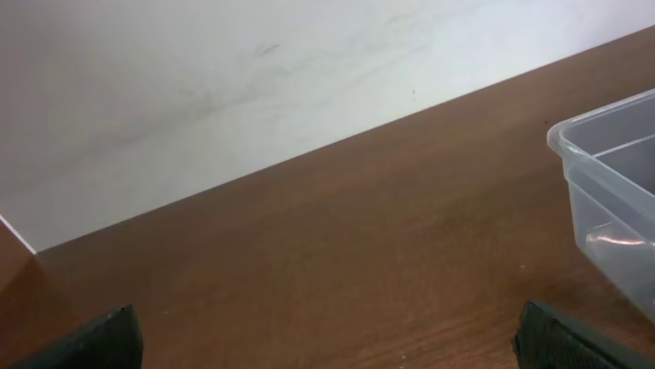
[request] Could you work out the distance between the surface at 244,135 and the surface at 196,326?
Options: 0.04 metres | 0.16 metres | 0.08 metres | 0.32 metres
[reply] 0.32 metres
[request] Is the surface at 611,224 out past 0.1 metres from the camera?
Options: No | Yes
[reply] Yes
[request] Check whether the distance from the camera to the surface at 35,178 exceeds 1 metre.
Options: No | Yes
[reply] No
[request] Compute the depth difference, the surface at 233,4 minus the surface at 196,326.
Options: 0.39 metres | 0.15 metres | 0.61 metres | 0.24 metres
[reply] 0.15 metres
[request] depth of the surface at 258,0
Options: 0.34 metres | 0.54 metres
[reply] 0.54 metres
[request] Along the viewing direction, how far away is the surface at 244,135?
Options: 0.93 metres | 0.62 metres
[reply] 0.62 metres
